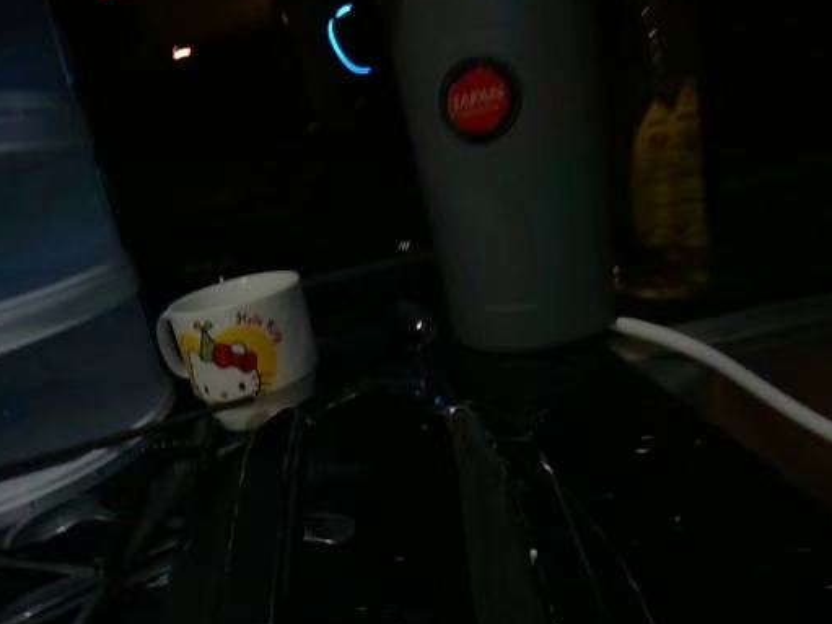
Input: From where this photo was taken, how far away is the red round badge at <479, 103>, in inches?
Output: 15.2 in.
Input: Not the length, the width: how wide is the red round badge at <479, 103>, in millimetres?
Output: 42 mm.
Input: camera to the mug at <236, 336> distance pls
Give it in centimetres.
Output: 39.6 cm.
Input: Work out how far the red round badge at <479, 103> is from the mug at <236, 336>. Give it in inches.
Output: 7.8 in.
